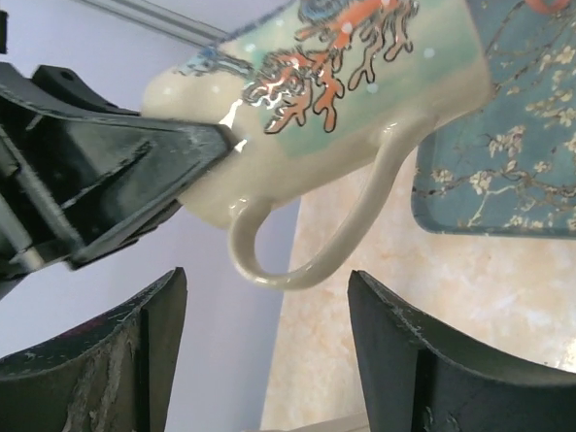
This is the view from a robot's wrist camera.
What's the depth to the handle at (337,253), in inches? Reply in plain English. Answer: Seen from the camera, the handle at (337,253) lies at a depth of 6.7 in.
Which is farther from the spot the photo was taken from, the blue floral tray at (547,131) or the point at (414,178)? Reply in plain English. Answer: Comparing the blue floral tray at (547,131) with the point at (414,178), the object at greater depth is the point at (414,178).
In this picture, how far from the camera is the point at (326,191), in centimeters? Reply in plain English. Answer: The point at (326,191) sits 68.5 cm from the camera.
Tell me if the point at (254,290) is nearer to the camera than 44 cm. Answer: Nope.
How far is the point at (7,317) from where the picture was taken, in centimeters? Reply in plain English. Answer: From the lens, the point at (7,317) is about 59.0 cm away.
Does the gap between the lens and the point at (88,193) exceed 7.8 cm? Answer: Yep.
